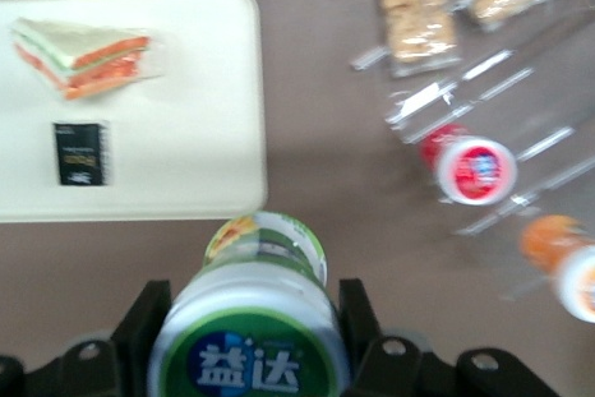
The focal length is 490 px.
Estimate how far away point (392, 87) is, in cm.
55.3
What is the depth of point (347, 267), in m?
0.594
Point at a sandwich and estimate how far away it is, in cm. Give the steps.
Pixel: (86, 60)
Endpoints: (18, 54), (139, 69)
Size in pixels = sqrt((139 - 18)^2 + (69 - 54)^2) = 122 px
Actual size: about 12.4 cm
Depth = focal length * actual size / size in pixels = 490 * 12.4 / 122 = 49.8 cm
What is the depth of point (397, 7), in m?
0.508
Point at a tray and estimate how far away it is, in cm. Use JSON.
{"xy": [185, 149], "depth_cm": 57.4}
